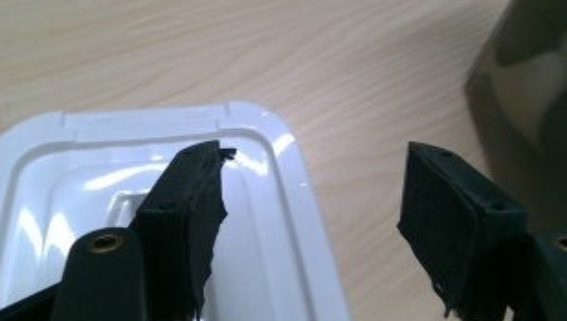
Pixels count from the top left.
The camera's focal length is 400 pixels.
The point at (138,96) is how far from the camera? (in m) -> 0.245
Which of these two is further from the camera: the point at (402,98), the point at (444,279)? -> point at (402,98)
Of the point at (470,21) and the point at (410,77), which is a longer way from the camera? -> point at (470,21)
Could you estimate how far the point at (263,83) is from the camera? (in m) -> 0.266
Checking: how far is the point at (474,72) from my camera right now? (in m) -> 0.285
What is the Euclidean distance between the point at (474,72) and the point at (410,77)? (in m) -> 0.045
